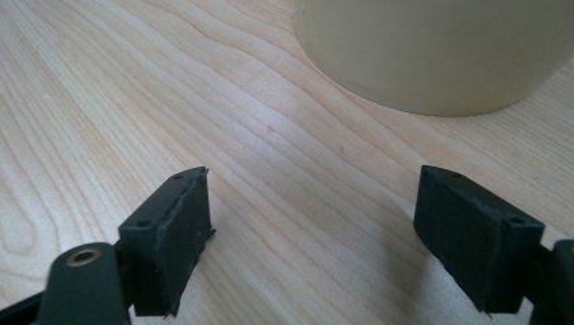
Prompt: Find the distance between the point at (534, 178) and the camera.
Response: 0.113 meters

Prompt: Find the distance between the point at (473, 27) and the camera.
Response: 0.091 meters

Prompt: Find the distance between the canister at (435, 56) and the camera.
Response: 0.103 meters

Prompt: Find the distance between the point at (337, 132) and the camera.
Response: 0.124 meters

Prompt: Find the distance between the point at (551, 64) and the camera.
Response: 0.110 meters

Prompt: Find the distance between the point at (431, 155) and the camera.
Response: 0.118 meters

